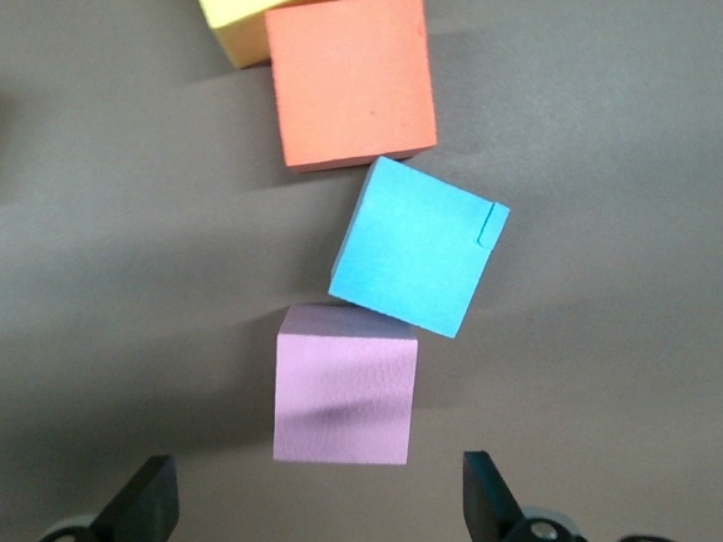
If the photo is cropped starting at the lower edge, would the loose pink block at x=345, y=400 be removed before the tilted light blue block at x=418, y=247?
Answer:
Yes
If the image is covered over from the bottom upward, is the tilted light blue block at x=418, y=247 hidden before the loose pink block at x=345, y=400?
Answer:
No
